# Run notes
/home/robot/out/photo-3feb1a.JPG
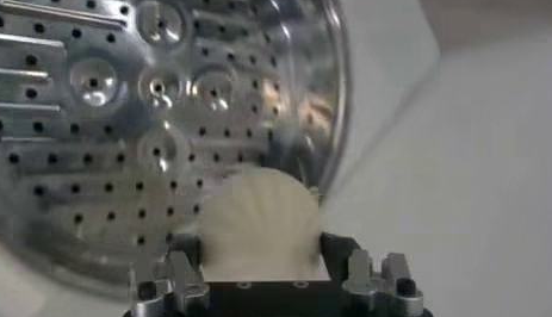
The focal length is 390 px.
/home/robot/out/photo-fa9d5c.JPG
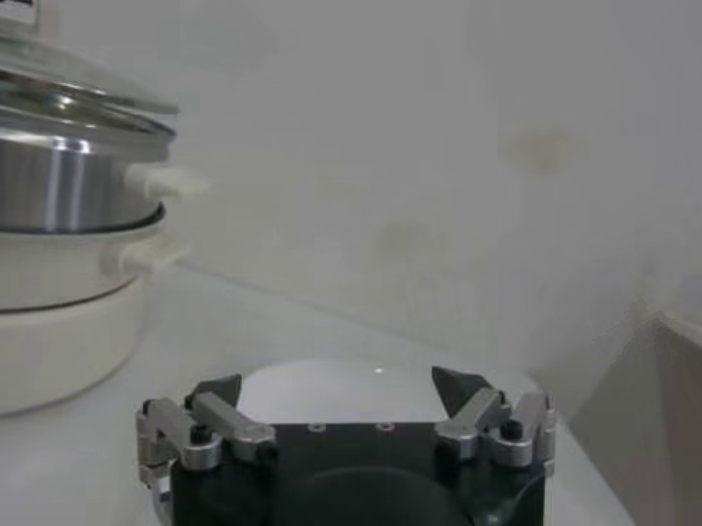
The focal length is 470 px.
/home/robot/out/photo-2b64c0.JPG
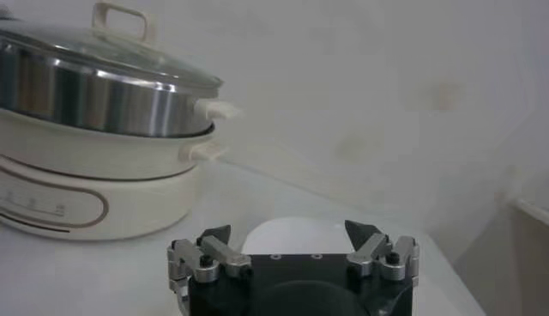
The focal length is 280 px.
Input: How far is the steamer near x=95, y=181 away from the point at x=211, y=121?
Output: roughly 6.9 inches
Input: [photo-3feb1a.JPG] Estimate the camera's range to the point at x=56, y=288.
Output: roughly 9.3 inches
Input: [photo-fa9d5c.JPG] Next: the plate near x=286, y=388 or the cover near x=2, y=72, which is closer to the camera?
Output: the cover
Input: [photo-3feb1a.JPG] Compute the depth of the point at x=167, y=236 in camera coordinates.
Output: roughly 13.0 inches
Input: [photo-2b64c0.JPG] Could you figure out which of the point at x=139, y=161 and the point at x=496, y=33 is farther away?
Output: the point at x=496, y=33
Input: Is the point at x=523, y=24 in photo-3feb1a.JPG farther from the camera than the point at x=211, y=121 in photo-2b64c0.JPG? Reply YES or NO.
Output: YES
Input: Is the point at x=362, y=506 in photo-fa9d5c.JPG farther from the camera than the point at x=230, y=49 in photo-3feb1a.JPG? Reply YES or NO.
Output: NO
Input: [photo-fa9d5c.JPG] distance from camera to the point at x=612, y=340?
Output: roughly 28.6 inches
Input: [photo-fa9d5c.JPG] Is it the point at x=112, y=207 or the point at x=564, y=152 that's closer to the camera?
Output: the point at x=112, y=207
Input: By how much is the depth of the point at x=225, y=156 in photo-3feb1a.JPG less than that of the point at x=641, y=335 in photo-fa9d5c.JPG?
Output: 14.5 inches
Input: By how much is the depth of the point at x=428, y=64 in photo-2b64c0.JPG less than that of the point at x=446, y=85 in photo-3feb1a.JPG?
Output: 4.0 inches
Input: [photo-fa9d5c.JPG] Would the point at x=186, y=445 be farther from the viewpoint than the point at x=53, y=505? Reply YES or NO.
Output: NO
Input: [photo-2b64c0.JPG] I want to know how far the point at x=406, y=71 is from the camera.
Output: roughly 24.6 inches
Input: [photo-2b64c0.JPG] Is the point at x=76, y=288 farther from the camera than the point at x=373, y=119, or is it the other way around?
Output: the point at x=373, y=119
